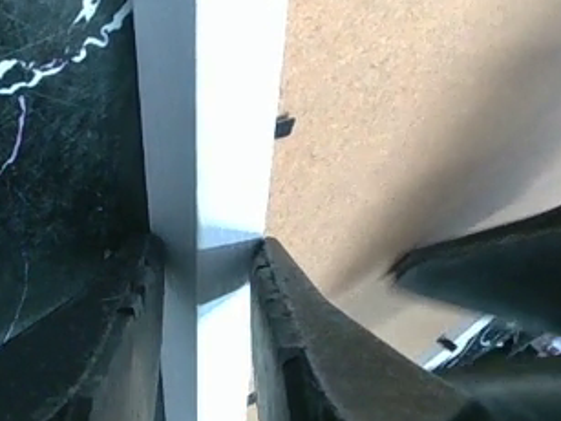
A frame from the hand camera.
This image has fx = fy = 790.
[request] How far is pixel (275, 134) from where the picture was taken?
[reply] The camera is 13.7 centimetres from pixel (275, 134).
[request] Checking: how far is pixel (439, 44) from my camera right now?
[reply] It's 15.9 centimetres away.
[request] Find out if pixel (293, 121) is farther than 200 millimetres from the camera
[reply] Nope
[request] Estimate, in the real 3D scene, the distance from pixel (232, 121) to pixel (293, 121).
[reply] That's roughly 2.1 centimetres.
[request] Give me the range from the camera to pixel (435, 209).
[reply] That's 22.2 centimetres.
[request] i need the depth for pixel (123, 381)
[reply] 10.6 centimetres or so.
